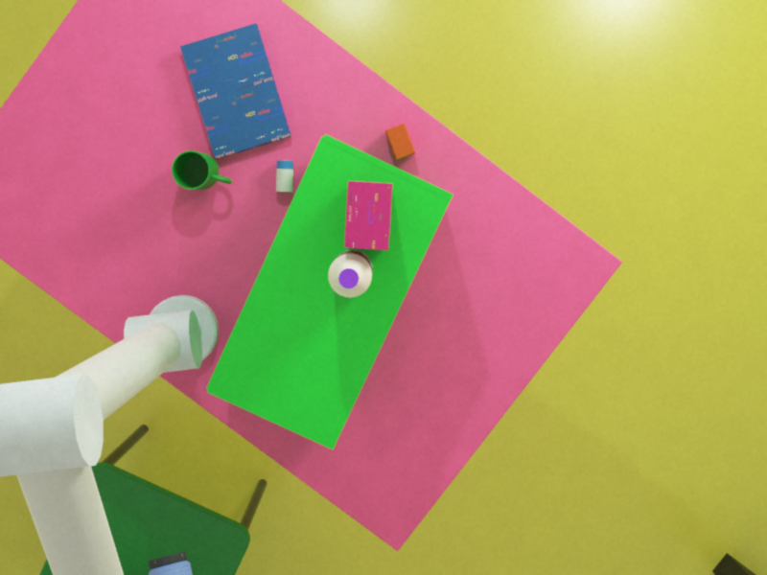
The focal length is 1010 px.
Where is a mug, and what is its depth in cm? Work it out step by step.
Pixel: (197, 171)
Endpoints: (172, 170), (219, 170)
Size in the image = 219 - 172 = 47 px
Real size ~ 8.9 cm
Distance = focal length * real size / size in the image = 1010 * 8.9 / 47 = 191.3 cm
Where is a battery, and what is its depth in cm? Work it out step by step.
Pixel: (284, 175)
Endpoints: (284, 160), (284, 191)
Size in the image = 191 - 160 = 31 px
Real size ~ 6.0 cm
Distance = focal length * real size / size in the image = 1010 * 6.0 / 31 = 195.5 cm
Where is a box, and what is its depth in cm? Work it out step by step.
Pixel: (368, 215)
Endpoints: (366, 248), (370, 182)
Size in the image = sqrt((370 - 366)**2 + (248 - 182)**2) = 66 px
Real size ~ 10.0 cm
Distance = focal length * real size / size in the image = 1010 * 10.0 / 66 = 153.0 cm
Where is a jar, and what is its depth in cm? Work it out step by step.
Pixel: (171, 565)
Endpoints: (149, 563), (189, 563)
Size in the image = 189 - 149 = 40 px
Real size ~ 6.6 cm
Distance = focal length * real size / size in the image = 1010 * 6.6 / 40 = 166.7 cm
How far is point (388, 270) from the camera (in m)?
1.700
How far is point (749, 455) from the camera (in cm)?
294.6
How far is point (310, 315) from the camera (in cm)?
170.7
